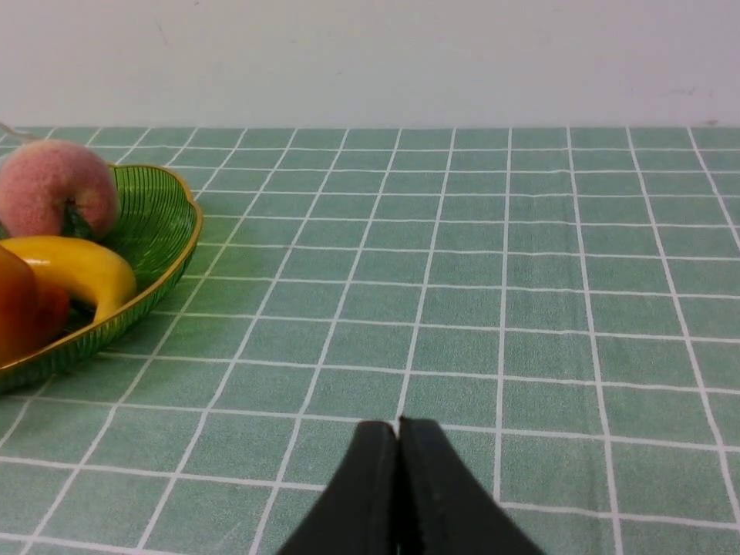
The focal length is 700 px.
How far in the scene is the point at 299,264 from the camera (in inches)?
17.55

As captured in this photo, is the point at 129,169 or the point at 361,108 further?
the point at 361,108

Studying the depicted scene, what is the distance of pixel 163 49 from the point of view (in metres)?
0.612

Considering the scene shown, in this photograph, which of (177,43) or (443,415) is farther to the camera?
(177,43)

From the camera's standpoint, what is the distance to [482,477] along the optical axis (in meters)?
0.294

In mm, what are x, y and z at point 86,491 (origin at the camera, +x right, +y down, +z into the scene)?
(-123, 93, 306)

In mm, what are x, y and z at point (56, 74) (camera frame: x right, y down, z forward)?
(-285, -185, 646)

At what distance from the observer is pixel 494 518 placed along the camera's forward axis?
8.3cm

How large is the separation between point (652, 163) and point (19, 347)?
438 millimetres

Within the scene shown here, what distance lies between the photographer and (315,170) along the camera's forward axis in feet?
1.831

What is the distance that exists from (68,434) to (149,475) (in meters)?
0.054

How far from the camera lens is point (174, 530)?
285 mm

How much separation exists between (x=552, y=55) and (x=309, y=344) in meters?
0.329

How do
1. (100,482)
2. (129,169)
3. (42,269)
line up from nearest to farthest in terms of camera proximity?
(100,482), (42,269), (129,169)

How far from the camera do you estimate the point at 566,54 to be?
55.5 centimetres

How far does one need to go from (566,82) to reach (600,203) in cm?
13.8

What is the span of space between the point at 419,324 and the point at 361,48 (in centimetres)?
29.2

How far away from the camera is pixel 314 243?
0.467 meters

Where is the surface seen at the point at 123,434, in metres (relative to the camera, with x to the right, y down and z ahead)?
(-0.117, 0.074, 0.332)

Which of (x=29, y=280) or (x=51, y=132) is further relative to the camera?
(x=51, y=132)

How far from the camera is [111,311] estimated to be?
0.373 meters

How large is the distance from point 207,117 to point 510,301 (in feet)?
1.224

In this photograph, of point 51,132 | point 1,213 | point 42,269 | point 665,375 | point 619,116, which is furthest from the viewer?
point 51,132
